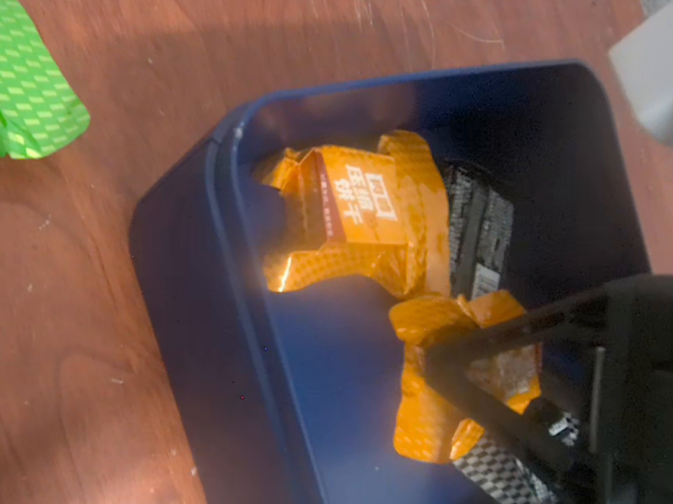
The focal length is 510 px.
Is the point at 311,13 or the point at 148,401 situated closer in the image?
the point at 148,401

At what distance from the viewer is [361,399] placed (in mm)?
204

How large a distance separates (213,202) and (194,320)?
0.107ft

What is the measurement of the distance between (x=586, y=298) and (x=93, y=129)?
0.170 m

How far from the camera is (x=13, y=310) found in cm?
12.7

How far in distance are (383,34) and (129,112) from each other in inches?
5.39

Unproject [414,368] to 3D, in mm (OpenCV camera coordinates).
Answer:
(31, 47, 223)

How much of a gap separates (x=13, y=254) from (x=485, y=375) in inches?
6.94

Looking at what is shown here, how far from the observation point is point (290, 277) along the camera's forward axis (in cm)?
18.7

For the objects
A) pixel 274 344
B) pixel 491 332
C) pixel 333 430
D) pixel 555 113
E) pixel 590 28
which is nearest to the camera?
pixel 274 344

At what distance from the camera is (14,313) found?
12.7cm

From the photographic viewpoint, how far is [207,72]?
0.190 m

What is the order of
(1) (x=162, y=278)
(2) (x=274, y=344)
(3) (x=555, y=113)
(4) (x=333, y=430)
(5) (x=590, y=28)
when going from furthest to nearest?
(5) (x=590, y=28)
(3) (x=555, y=113)
(4) (x=333, y=430)
(1) (x=162, y=278)
(2) (x=274, y=344)

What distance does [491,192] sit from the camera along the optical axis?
0.285 metres

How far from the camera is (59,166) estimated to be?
0.146 m

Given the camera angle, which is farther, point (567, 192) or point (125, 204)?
point (567, 192)

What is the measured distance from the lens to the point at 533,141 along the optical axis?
28.7 cm

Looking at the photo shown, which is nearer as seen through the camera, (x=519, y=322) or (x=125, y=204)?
(x=125, y=204)

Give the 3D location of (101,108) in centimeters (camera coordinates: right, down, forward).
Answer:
(-7.5, -4.3, 15.9)

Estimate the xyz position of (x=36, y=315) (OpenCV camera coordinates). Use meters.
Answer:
(-0.085, 0.016, 0.131)

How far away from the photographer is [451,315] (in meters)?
0.221

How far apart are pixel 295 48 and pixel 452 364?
134 mm

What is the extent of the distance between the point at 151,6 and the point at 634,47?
0.162m
